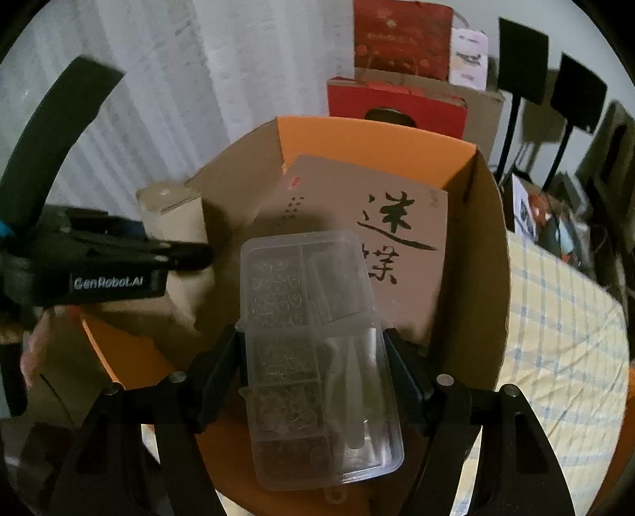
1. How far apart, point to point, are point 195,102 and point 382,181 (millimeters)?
276 mm
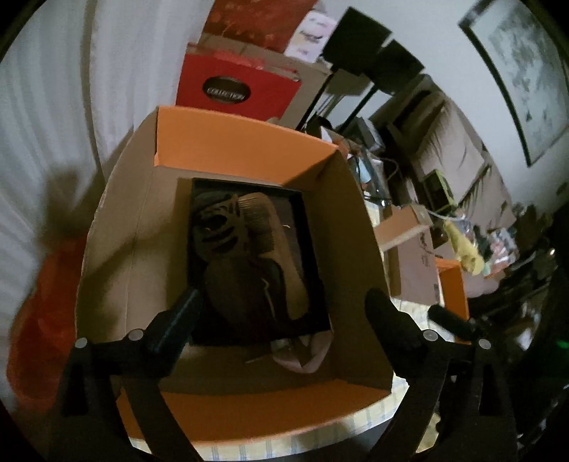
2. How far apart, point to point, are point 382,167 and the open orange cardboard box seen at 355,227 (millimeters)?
702 mm
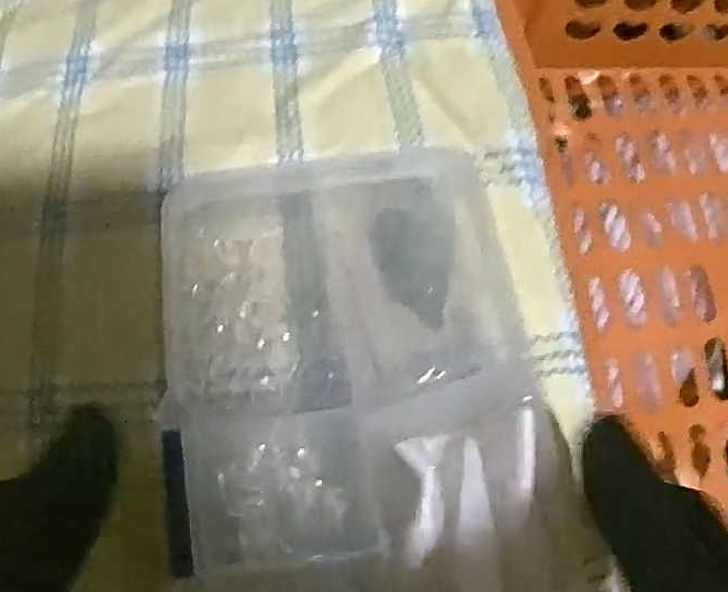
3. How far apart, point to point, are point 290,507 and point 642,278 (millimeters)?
199 mm
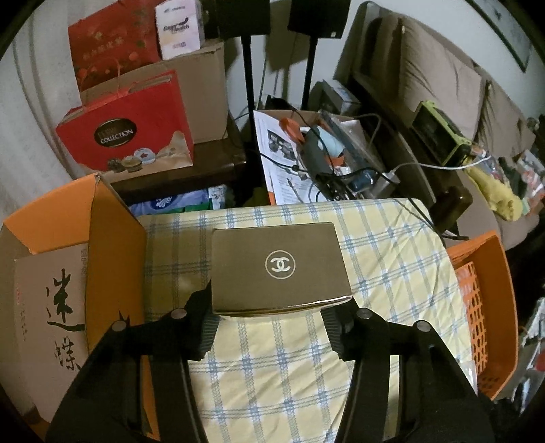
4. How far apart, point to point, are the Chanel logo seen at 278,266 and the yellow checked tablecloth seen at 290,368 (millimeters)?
129 mm
